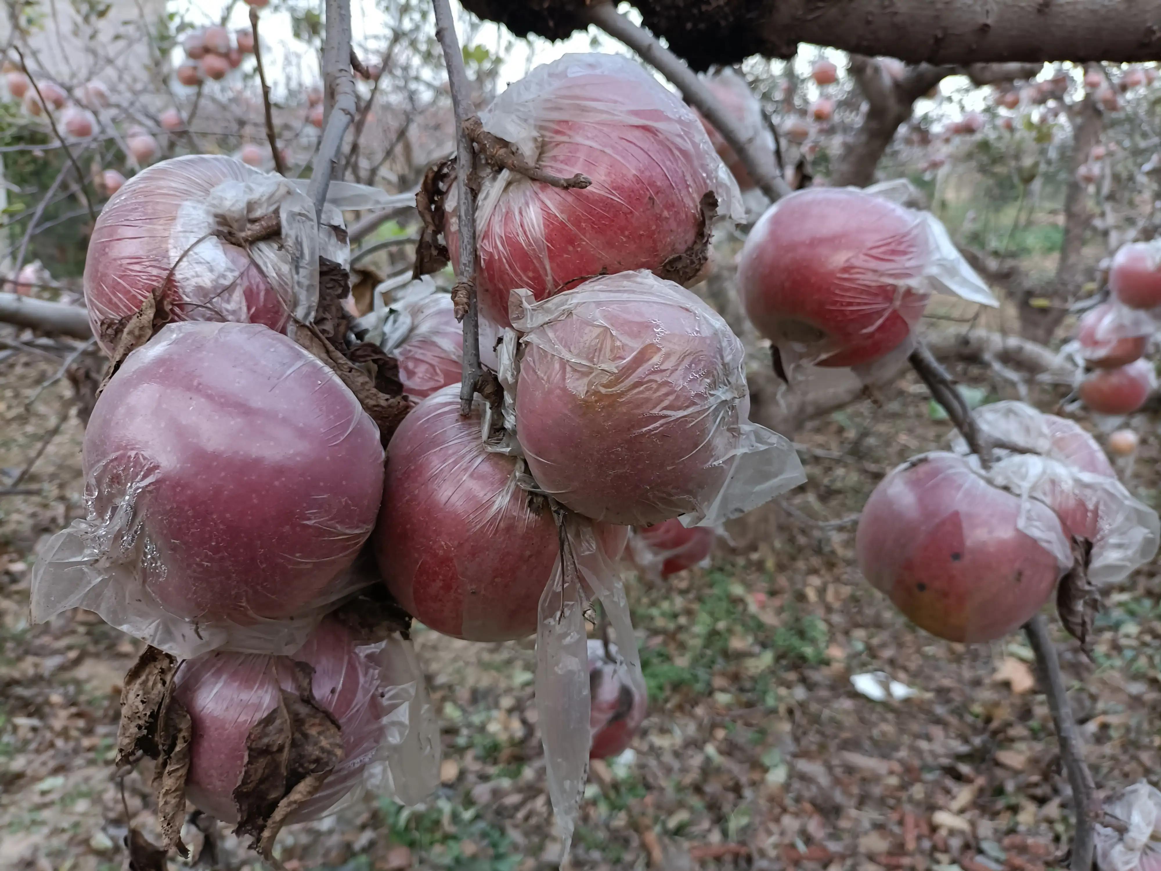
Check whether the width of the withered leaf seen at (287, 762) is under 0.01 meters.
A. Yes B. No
B. No
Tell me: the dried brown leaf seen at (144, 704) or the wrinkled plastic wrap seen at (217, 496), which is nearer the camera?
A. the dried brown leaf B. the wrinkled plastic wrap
B. the wrinkled plastic wrap
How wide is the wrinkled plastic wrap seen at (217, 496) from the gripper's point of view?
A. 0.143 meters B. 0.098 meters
B. 0.098 meters
